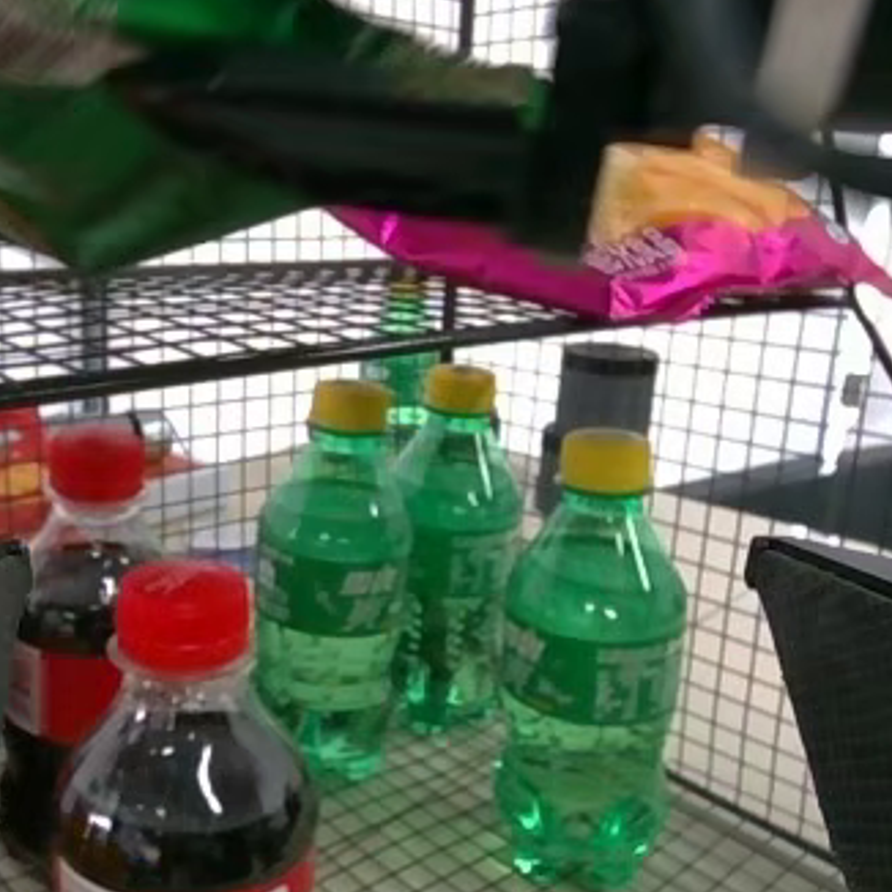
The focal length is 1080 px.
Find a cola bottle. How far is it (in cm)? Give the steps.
Location: (187, 871)
Edge pixels: (56, 840), (313, 840)
Size in the image = 313 − 56 = 257 px
Real size ≈ 5.7 cm
Depth = focal length × real size / size in the image = 1080 × 5.7 / 257 = 24.0 cm
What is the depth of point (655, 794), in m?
0.37
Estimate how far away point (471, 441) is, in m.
0.45
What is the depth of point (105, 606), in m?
0.32
